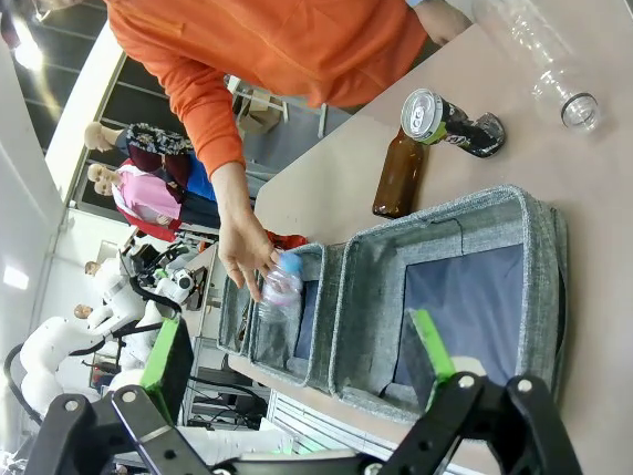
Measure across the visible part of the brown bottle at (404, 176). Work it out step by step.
Physical size: about 5.4 cm
Edge pixels: (383, 170), (418, 180)
Size in the image = sqrt((418 - 383)^2 + (180 - 170)^2) = 36 px
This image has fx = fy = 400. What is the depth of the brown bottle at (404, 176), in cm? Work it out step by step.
Distance from the camera = focal length * physical size / size in the image = 400 * 5.4 / 36 = 60.0 cm
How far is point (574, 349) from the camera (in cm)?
28.3
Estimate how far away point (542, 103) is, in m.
0.37
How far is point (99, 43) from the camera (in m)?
5.17
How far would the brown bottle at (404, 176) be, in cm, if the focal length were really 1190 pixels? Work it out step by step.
Distance from the camera = focal length * physical size / size in the image = 1190 * 5.4 / 36 = 178.5 cm
